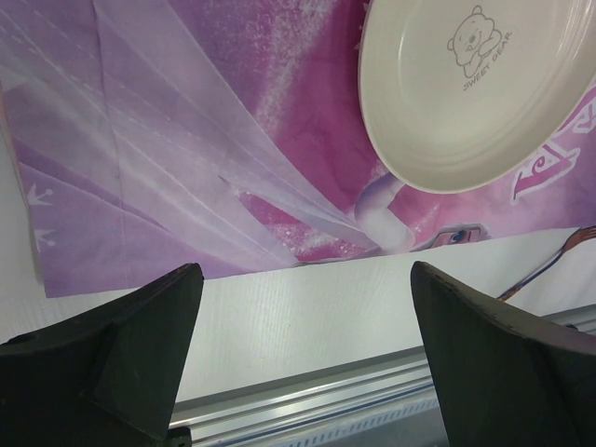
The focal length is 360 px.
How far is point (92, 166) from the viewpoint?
19.5cm

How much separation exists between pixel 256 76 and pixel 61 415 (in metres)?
0.179

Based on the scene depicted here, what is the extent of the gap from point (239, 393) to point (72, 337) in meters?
0.317

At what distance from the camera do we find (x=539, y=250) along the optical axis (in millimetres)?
421

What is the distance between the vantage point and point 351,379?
0.418 meters

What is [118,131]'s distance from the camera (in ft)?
0.624

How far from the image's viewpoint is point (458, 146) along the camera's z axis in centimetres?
27.7

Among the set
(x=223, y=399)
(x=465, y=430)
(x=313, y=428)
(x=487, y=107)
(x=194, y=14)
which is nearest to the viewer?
(x=465, y=430)

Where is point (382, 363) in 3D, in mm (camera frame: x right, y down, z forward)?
(94, 165, 428)

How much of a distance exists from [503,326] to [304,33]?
177 mm

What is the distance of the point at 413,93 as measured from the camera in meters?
0.238

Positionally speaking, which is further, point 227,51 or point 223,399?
point 223,399

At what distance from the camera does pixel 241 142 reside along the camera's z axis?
0.713 feet

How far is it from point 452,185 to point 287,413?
11.95 inches

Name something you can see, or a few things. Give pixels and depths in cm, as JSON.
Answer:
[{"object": "plate", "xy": [476, 88], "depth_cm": 25.5}]

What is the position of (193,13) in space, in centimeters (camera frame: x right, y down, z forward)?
(-5.3, -10.2, 17.5)

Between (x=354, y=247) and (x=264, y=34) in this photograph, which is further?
(x=354, y=247)

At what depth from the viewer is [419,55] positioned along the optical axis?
0.738ft
